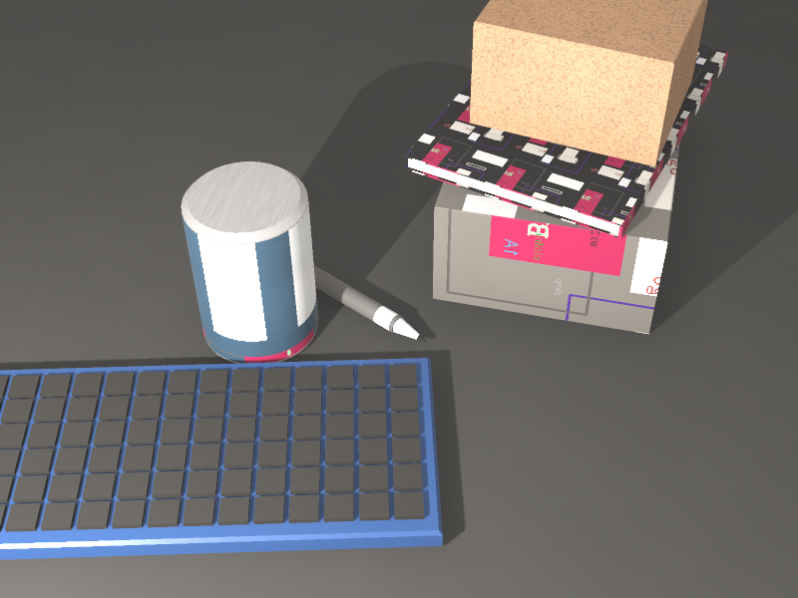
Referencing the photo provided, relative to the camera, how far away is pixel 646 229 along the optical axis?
68.7cm

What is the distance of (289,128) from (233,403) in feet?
0.984

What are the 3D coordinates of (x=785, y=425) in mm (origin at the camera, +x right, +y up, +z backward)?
(230, -75, -680)

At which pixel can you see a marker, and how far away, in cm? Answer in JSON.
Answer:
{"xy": [364, 305], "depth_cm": 74.0}

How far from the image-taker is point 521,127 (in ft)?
2.406

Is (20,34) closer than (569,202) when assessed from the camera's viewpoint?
No

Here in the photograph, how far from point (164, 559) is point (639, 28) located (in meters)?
0.415

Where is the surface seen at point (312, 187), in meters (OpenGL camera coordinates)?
(-0.064, 0.082, -0.845)

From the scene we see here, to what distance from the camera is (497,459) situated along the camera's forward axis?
0.663 metres

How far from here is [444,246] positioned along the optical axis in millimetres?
724

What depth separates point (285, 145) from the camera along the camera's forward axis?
88.4 cm

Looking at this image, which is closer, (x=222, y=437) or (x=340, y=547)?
(x=340, y=547)

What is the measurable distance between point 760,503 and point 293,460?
0.263m

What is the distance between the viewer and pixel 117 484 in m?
0.635

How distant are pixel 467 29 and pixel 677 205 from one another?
0.928 ft

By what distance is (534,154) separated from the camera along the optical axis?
28.48 inches

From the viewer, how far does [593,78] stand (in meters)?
0.688

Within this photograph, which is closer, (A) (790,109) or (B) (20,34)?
(A) (790,109)

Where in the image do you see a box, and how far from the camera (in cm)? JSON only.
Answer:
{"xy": [586, 71], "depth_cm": 68.7}
